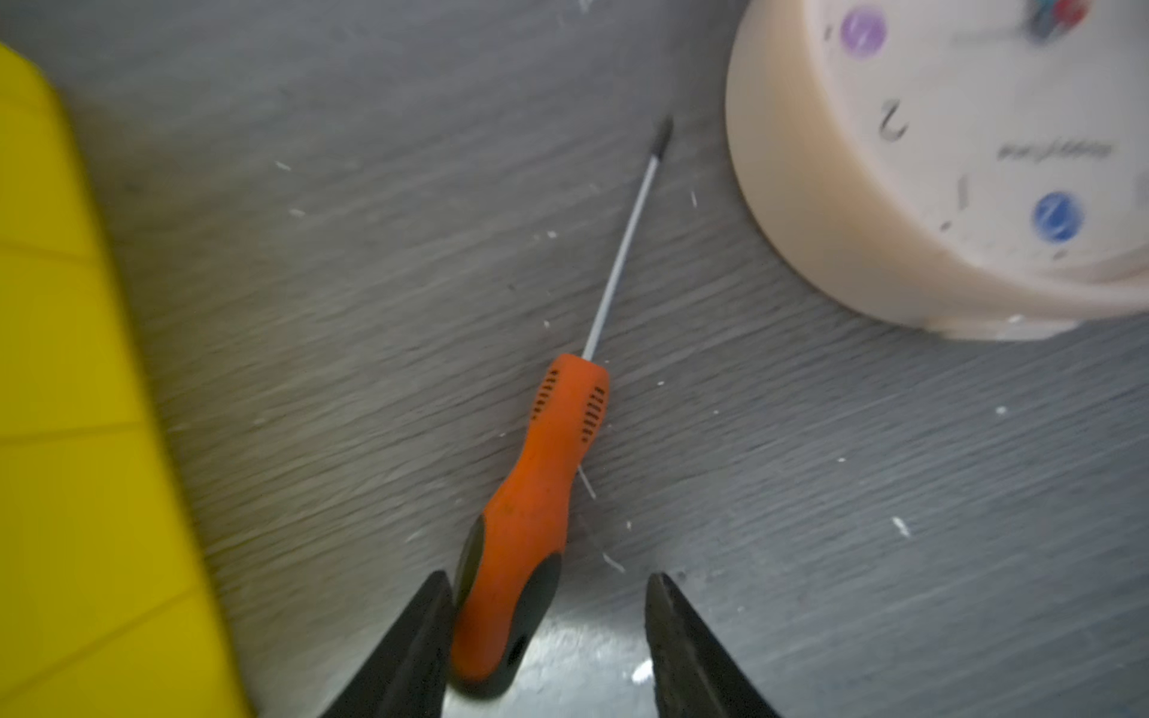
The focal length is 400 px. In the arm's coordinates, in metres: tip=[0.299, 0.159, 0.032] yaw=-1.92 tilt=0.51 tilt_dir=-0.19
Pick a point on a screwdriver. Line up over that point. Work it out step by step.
Screwdriver: at (546, 473)
Where the gripper would land: (549, 589)
Offset right in the image ≈ 0.000 m
Offset up in the image ≈ 0.024 m
Image right, in the arm's axes = (cos(yaw), sin(yaw)) = (cos(-1.92), sin(-1.92)) = (-0.342, -0.940)
Image up, in the arm's axes = (-sin(yaw), cos(yaw)) = (0.940, -0.342)
Move = offset right · image right + offset up · image up = 0.000 · (-0.342, -0.940) + 0.024 · (0.940, -0.342) = (0.023, -0.008) m
Goal = tip + move = (0.299, 0.159) + (0.023, -0.008) = (0.322, 0.151) m
Distance to move = √(0.023² + (-0.008)²) = 0.024 m
Lined up already (within 0.02 m)? 0.024 ≥ 0.02, so no
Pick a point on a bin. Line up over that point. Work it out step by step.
Bin: at (75, 373)
Where the gripper would land: (549, 589)
Offset right in the image ≈ -0.121 m
Offset up in the image ≈ 0.048 m
Image right, in the arm's axes = (cos(yaw), sin(yaw)) = (cos(-1.92), sin(-1.92)) = (-0.342, -0.940)
Image up, in the arm's axes = (-sin(yaw), cos(yaw)) = (0.940, -0.342)
Move = offset right · image right + offset up · image up = -0.121 · (-0.342, -0.940) + 0.048 · (0.940, -0.342) = (0.087, 0.097) m
Goal = tip + move = (0.299, 0.159) + (0.087, 0.097) = (0.386, 0.256) m
Distance to move = √(0.087² + 0.097²) = 0.130 m
Lined up already (within 0.02 m)? 0.130 ≥ 0.02, so no
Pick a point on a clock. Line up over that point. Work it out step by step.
Clock: at (871, 237)
Where the gripper would land: (549, 589)
Offset right in the image ≈ 0.069 m
Offset up in the image ≈ 0.073 m
Image right, in the arm's axes = (cos(yaw), sin(yaw)) = (cos(-1.92), sin(-1.92)) = (-0.342, -0.940)
Image up, in the arm's axes = (-sin(yaw), cos(yaw)) = (0.940, -0.342)
Move = offset right · image right + offset up · image up = 0.069 · (-0.342, -0.940) + 0.073 · (0.940, -0.342) = (0.045, -0.090) m
Goal = tip + move = (0.299, 0.159) + (0.045, -0.090) = (0.344, 0.069) m
Distance to move = √(0.045² + (-0.090)²) = 0.101 m
Lined up already (within 0.02 m)? 0.101 ≥ 0.02, so no
